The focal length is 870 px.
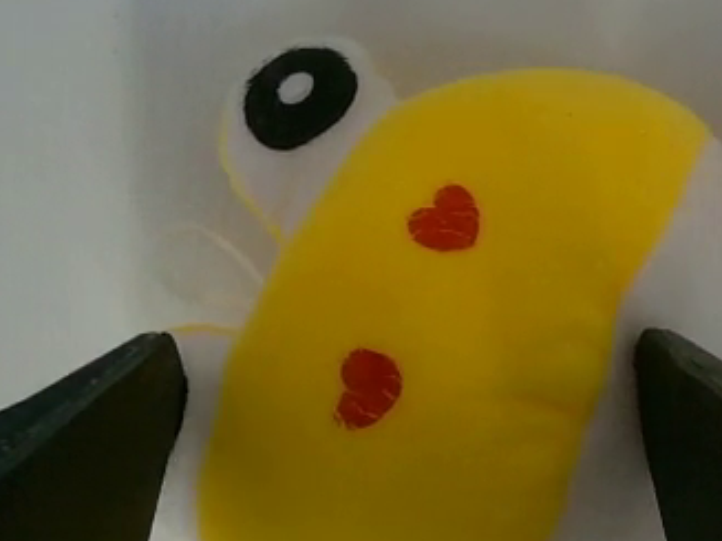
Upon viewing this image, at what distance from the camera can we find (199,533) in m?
0.150

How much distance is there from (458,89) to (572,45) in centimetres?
5.4

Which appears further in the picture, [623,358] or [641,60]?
[641,60]

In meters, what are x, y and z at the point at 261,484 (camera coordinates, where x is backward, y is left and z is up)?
(-0.139, 0.016, -0.034)

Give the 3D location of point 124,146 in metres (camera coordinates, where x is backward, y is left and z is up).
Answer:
(-0.210, 0.057, 0.030)

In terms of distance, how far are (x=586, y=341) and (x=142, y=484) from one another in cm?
7.0

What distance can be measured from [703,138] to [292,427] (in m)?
0.083

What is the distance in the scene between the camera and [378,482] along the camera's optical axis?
0.131 m

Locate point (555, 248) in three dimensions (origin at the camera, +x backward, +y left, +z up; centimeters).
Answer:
(-13.0, -3.0, 0.3)

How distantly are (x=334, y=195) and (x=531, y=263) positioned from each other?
0.034m

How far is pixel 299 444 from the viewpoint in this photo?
135 millimetres

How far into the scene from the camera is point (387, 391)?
131 mm

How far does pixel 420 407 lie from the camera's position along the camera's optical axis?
12.9 cm

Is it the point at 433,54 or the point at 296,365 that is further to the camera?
the point at 433,54

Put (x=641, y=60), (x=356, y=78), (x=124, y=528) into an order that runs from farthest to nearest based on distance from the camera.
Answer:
(x=641, y=60) > (x=356, y=78) > (x=124, y=528)

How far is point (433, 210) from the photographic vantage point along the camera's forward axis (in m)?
0.134

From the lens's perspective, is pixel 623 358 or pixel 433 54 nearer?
pixel 623 358

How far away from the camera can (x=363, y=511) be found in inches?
5.23

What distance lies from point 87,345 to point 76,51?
0.238ft

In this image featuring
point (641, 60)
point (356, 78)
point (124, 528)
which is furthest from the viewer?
point (641, 60)

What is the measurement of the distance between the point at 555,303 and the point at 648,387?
0.071 ft

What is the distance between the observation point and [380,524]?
5.21 inches

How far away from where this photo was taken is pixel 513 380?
12.8 centimetres
